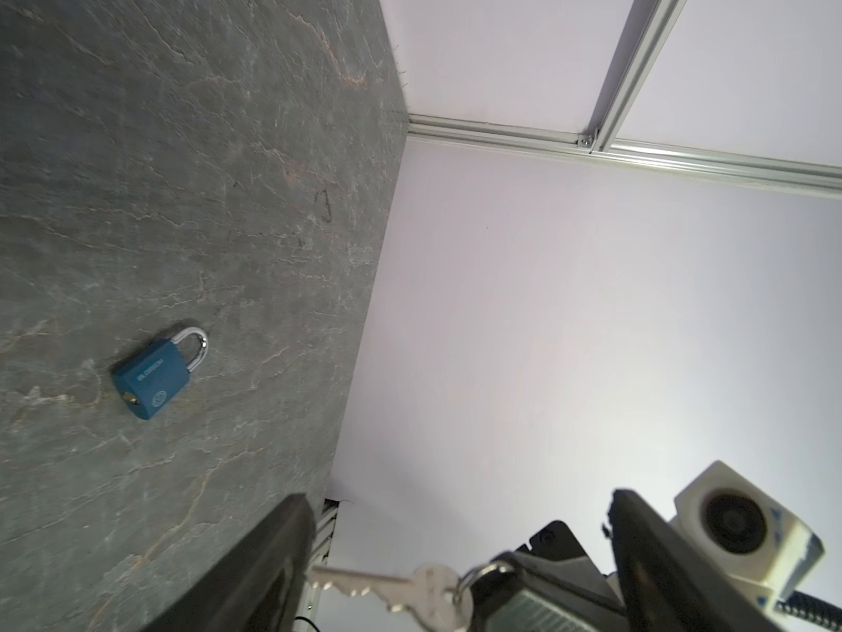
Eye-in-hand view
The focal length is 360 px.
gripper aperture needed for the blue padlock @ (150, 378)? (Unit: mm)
roughly 34 millimetres
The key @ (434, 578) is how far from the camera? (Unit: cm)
roughly 9.5 centimetres
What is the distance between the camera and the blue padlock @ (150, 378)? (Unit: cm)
roughly 22.6 centimetres
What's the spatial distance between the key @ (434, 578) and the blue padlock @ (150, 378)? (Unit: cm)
roughly 23.0 centimetres
